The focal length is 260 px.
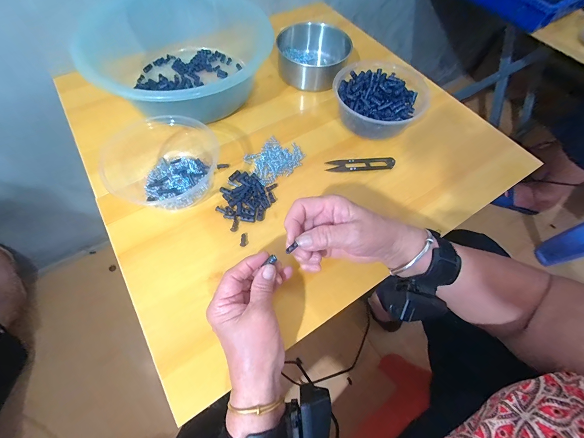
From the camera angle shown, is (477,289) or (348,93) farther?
(348,93)

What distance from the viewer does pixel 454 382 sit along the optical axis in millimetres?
371

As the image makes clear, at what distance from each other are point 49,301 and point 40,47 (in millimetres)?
605

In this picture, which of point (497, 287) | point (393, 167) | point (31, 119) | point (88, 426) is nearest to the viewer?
point (497, 287)

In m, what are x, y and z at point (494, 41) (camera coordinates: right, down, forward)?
(0.536, -0.471, 0.686)

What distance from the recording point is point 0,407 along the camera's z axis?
0.58 m

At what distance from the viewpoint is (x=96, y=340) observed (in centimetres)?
69.1

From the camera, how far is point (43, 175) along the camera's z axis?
22.06 inches

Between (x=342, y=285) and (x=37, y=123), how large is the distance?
0.64 m

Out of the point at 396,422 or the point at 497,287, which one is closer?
the point at 497,287

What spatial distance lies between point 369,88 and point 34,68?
0.56 m

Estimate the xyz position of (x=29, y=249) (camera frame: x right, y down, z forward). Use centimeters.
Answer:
(-66.9, 7.9, 66.0)

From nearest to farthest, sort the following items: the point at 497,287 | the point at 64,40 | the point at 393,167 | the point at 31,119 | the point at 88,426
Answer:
1. the point at 497,287
2. the point at 393,167
3. the point at 64,40
4. the point at 31,119
5. the point at 88,426

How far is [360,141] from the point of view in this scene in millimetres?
396

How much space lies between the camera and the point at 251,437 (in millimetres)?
206

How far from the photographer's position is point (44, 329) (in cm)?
66.9

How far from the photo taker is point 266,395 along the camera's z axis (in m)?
0.21

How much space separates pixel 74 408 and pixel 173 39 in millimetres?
865

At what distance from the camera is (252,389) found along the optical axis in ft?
0.69

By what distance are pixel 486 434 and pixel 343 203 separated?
20.0 cm

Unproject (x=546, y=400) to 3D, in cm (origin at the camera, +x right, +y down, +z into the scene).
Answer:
(17.6, 12.6, 18.0)

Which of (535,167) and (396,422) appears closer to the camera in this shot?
(535,167)

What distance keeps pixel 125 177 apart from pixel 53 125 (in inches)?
12.55
